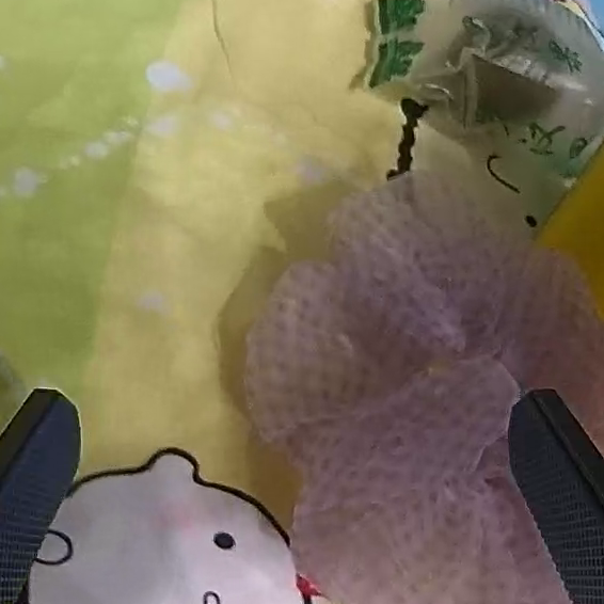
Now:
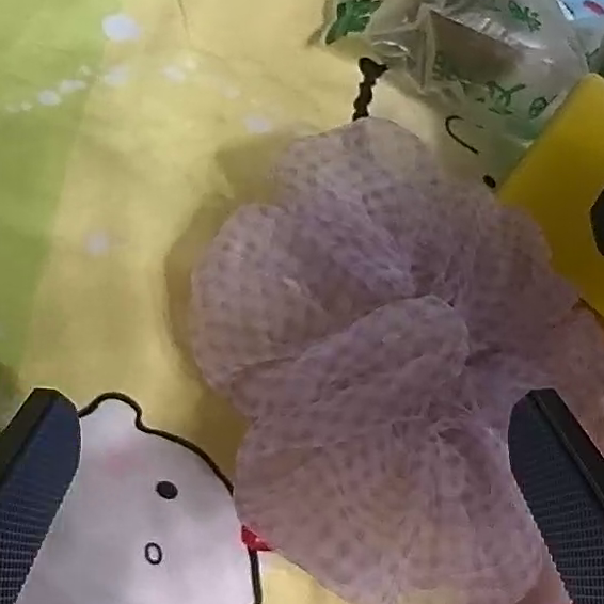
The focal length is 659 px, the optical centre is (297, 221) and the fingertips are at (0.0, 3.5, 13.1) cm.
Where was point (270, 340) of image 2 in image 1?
[326, 400]
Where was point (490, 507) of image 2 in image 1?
[537, 553]
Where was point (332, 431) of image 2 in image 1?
[387, 487]
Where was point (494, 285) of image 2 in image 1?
[541, 336]
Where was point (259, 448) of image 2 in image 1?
[316, 504]
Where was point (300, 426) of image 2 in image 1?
[356, 482]
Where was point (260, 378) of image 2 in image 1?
[317, 436]
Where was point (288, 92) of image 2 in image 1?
[334, 138]
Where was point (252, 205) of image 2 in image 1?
[305, 263]
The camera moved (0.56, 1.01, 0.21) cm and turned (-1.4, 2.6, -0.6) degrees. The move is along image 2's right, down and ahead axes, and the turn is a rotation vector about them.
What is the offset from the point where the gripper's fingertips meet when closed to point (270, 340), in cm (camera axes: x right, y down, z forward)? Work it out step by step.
Same point in image 1: (326, 400)
Lens distortion: small
Without the rotation = (326, 400) rotated by (1.4, -2.6, 0.6) degrees = (294, 383)
Parallax in y = 383 - 340 = 43 px
Pixels from centre = 383 - 221 = 162 px
Depth = (focal length * move down - pixels from centre * move ahead) / parallax = (659 * 1.01 - 162 * 0.21) / 43 = (665.59 - 34.02) / 43 = 631.57 / 43 = 14.7 cm
Right of the camera = (x - centre x) * depth / focal length = (270 - 297) * 14.7 / 659 = -0.6 cm
Down from the camera = (y - centre y) * depth / focal length = (340 - 221) * 14.7 / 659 = 2.7 cm
From the fingertips = (right, down, depth) - fingertips = (-0.6, 2.7, 14.7) - (0.0, 3.5, 13.1) = (-0.6, -0.8, 1.6) cm
Would closing now pinch that exact spot? no
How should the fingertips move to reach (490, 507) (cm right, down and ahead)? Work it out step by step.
Same point in image 1: (537, 553)
Lens distortion: too large to triangulate
Depth ≈ 13.5 cm
Right of the camera ≈ 4.4 cm
Down from the camera ≈ 6.5 cm
From the fingertips = (right, down, depth) - fingertips = (4.4, 6.5, 13.5) - (0.0, 3.5, 13.1) = (4.4, 3.0, 0.4) cm
Would closing now pinch that exact spot? no
